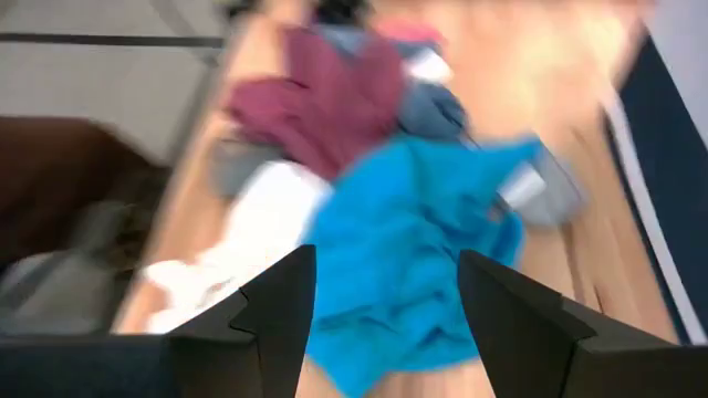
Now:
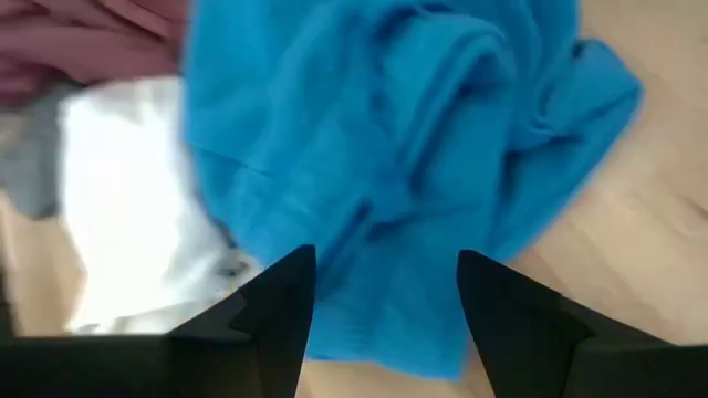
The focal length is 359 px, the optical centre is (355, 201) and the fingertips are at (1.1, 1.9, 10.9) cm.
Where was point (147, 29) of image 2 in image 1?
[331, 157]
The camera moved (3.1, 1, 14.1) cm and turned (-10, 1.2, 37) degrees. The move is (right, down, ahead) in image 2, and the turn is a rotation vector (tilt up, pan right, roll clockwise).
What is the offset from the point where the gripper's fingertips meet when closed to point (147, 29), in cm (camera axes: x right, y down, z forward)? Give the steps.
Same point in image 1: (331, 157)
Lens distortion: small
With the camera's turn undone = (331, 157) rotated by (10, -1.2, -37) degrees = (281, 123)
Disparity in x = 281 - 147 = 134 px
Pixels from centre = 281 - 355 = -74 px
Depth = (focal length × move right - pixels from centre × move ahead) / disparity = (359 × 3.1 - (-74) × 14.1) / 134 = (1112.9 - (-1043.4)) / 134 = 2156.3 / 134 = 16.1 cm
Right of the camera ≈ -9.5 cm
Down from the camera ≈ -7.8 cm
From the fingertips = (right, down, depth) - fingertips = (-9.5, -7.8, 16.1) - (1.1, 1.9, 10.9) = (-10.6, -9.7, 5.2) cm
Between the fingers? no
